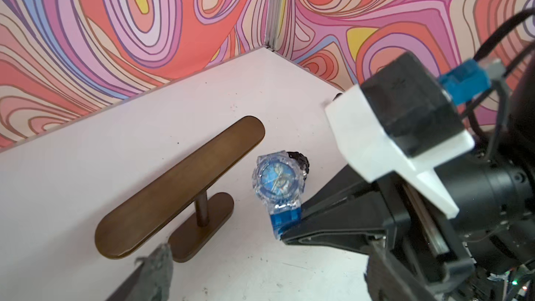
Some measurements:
Prompt: width check, the watch vs 2 cm: is it wider
Options: No | Yes
Response: Yes

Prompt: Any idea how far the long rounded bar seen at (180,183) is from the watch seen at (277,183)?
Options: 25.5 cm | 39.1 cm | 16.6 cm | 60.1 cm
Response: 16.6 cm

Prompt: The long rounded bar or the watch, farther from camera?
Options: the watch | the long rounded bar
Response: the long rounded bar

